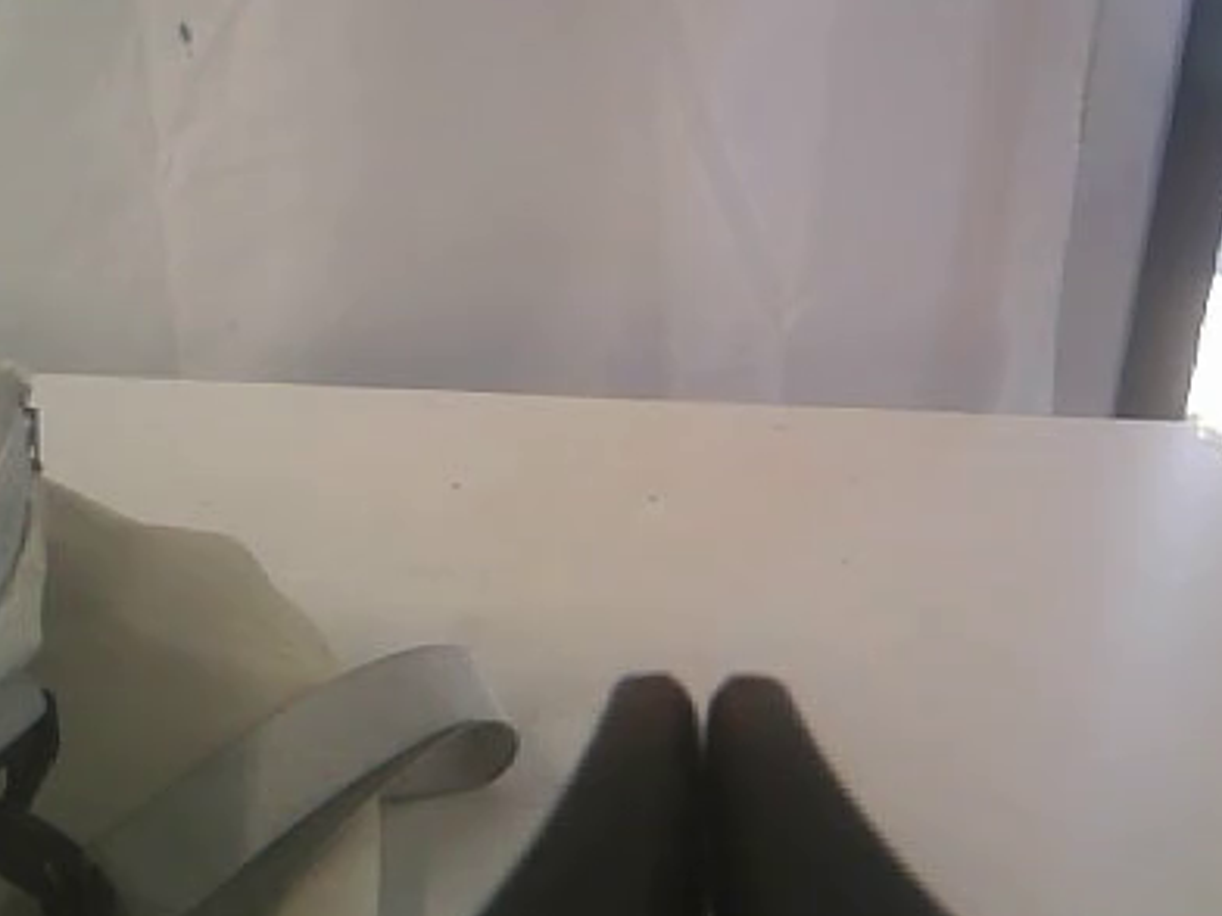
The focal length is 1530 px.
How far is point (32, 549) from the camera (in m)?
0.34
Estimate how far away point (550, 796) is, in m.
0.47
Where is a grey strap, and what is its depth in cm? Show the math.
Position in the image: (406, 724)
Opposite edges: (112, 883), (486, 691)
Size in pixels = √((486 − 112)² + (883 − 691)²) = 420 px
Actual size ≈ 11.6 cm
Depth = focal length × actual size ÷ size in pixels = 1530 × 11.6 ÷ 420 = 42.3 cm
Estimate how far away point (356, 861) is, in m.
0.42
